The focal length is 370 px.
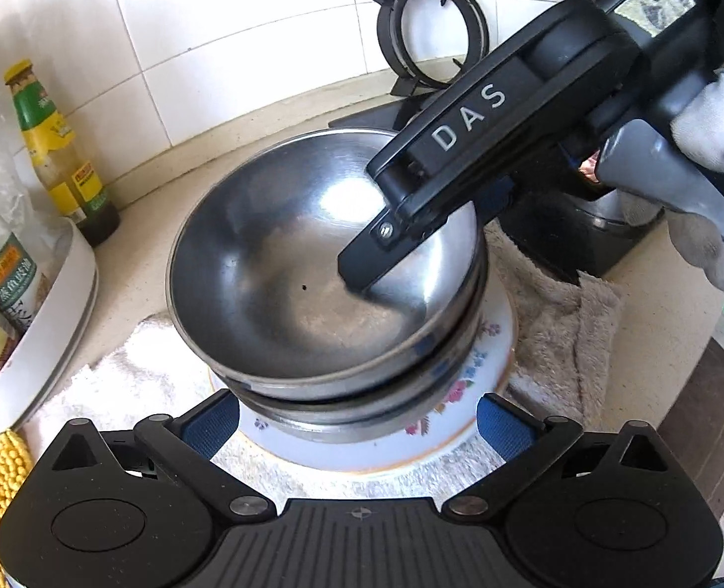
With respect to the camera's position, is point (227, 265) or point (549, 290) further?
point (549, 290)

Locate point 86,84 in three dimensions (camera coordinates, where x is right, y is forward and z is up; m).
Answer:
(-0.351, 0.324, 0.274)

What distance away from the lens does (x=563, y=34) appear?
0.068m

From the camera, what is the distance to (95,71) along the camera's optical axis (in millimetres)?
320

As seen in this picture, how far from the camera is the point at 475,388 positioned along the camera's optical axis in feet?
0.543

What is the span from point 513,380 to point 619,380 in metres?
0.079

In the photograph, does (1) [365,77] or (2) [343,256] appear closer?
(2) [343,256]

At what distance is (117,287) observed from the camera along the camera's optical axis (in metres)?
0.323

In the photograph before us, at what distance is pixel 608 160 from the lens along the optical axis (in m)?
0.109

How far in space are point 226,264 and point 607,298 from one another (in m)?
0.234

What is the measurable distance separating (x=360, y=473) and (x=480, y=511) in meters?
0.103

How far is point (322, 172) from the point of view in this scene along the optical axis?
0.159 metres

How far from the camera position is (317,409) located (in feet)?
0.365

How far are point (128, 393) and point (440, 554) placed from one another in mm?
256

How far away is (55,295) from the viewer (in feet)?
0.809

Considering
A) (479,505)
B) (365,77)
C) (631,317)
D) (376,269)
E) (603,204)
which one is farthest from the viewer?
(365,77)

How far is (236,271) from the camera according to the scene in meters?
0.154

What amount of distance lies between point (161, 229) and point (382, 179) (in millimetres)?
367

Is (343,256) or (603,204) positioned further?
(603,204)

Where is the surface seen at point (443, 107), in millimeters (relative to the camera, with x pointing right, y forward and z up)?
(21, 85, 48)

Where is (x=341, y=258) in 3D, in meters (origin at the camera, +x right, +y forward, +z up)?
(-0.008, 0.147, 0.014)

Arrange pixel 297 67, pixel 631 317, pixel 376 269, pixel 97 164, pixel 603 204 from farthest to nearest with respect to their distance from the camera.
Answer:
pixel 297 67, pixel 97 164, pixel 603 204, pixel 631 317, pixel 376 269
